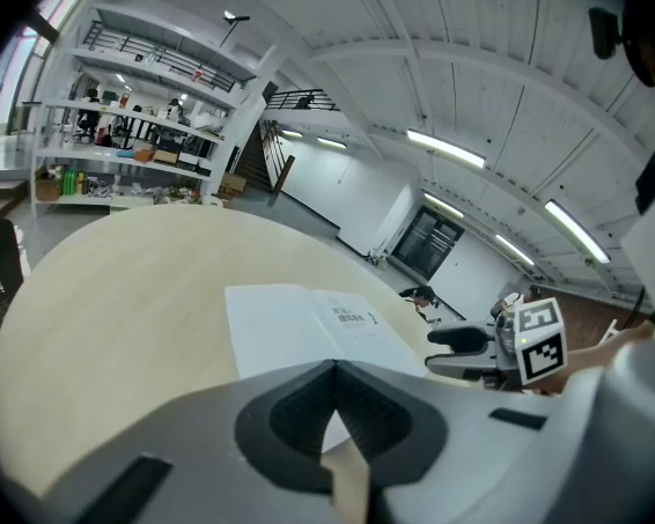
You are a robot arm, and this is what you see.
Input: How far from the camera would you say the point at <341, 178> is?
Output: About 198.5 inches
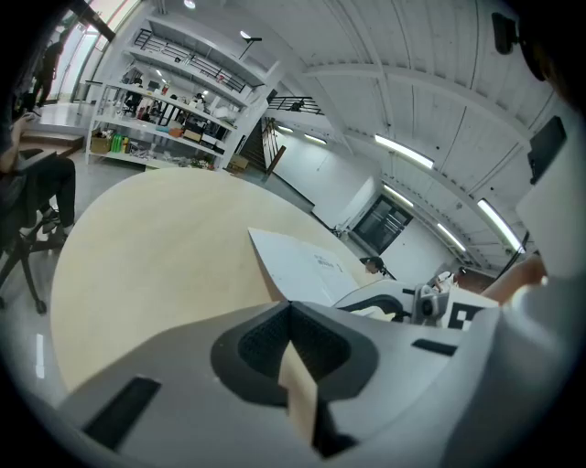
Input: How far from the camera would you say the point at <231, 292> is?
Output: About 7.3 inches
